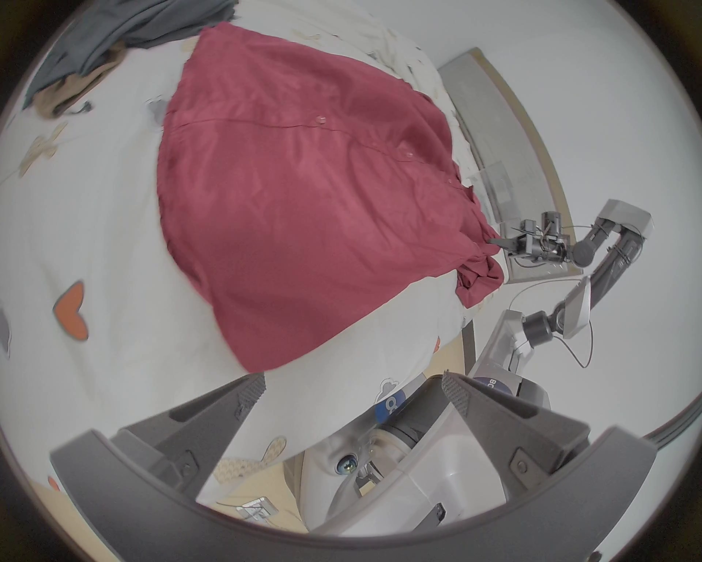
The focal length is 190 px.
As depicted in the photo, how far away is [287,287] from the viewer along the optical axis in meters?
0.151

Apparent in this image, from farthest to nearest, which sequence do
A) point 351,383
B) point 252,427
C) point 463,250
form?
1. point 463,250
2. point 351,383
3. point 252,427

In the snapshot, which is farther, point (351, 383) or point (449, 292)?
point (449, 292)

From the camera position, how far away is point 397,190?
0.878 ft

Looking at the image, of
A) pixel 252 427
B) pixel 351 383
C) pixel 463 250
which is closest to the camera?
pixel 252 427

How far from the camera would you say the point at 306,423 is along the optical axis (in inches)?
6.23

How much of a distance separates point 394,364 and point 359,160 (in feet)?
0.893

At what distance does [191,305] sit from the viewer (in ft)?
0.368

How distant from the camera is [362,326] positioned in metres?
0.209

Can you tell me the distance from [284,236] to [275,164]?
0.241 feet

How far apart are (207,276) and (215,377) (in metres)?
0.076

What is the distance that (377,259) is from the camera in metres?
0.214

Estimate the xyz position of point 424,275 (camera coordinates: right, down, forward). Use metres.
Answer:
(0.104, -0.009, 0.258)

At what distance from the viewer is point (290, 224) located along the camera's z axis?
160 mm

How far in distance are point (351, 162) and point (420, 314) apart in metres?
0.232

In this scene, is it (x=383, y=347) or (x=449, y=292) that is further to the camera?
(x=449, y=292)

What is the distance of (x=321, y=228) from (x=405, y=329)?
0.176 metres

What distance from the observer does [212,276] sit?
11.9cm

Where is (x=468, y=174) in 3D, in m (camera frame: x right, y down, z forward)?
(0.500, -0.455, 0.657)

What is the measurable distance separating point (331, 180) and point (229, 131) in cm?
11.4

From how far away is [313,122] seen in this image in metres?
0.181

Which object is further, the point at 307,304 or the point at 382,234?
the point at 382,234

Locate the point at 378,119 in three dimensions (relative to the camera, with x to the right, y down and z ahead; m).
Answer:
(0.044, -0.259, 0.244)
